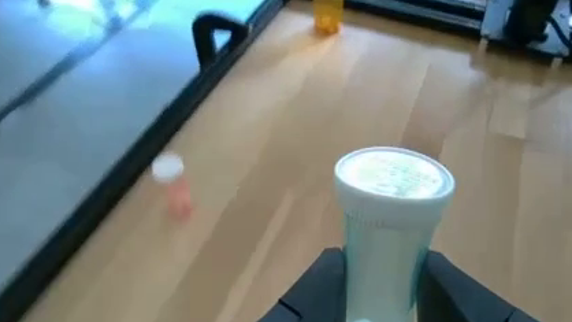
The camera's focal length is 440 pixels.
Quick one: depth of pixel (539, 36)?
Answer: about 59.4 centimeters
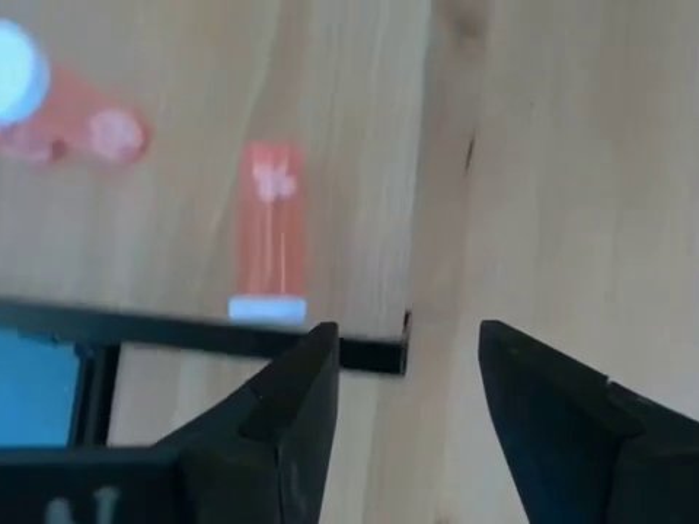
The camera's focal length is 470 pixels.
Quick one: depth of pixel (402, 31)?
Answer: about 18.0 centimeters
